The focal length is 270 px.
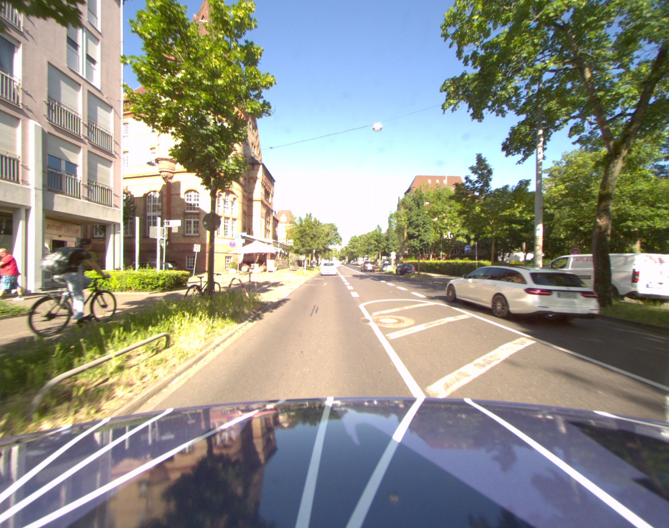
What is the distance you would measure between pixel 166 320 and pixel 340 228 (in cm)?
6972

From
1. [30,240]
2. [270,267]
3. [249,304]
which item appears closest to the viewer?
[249,304]

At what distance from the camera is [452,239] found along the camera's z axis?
168ft

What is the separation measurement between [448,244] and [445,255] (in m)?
8.97

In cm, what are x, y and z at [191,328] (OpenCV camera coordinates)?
(-277, 124, 511)

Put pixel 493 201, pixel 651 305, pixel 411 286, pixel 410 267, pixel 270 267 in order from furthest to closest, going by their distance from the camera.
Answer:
pixel 410 267
pixel 270 267
pixel 411 286
pixel 493 201
pixel 651 305

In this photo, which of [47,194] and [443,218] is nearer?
[47,194]

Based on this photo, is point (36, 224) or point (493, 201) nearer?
point (36, 224)

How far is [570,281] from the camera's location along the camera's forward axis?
5.85 metres

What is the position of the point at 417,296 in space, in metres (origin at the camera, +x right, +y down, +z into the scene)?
(3.84, 1.51, 12.49)

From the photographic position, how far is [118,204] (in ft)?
46.4

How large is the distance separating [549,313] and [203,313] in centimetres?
786

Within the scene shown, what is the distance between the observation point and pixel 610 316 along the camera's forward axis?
554 centimetres

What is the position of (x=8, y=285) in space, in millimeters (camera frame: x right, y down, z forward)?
(-9930, 672, 7988)

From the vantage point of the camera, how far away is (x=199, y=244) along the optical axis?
92.1 feet

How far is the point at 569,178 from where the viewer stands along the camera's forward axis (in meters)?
22.6

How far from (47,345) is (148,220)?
3017 cm

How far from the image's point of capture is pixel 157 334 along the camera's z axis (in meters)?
4.51

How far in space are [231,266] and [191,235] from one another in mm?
5592

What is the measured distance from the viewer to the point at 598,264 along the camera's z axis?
8853 mm

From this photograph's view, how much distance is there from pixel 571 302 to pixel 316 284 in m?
13.4

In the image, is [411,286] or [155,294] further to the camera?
[411,286]

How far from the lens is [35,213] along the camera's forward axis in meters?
10.1
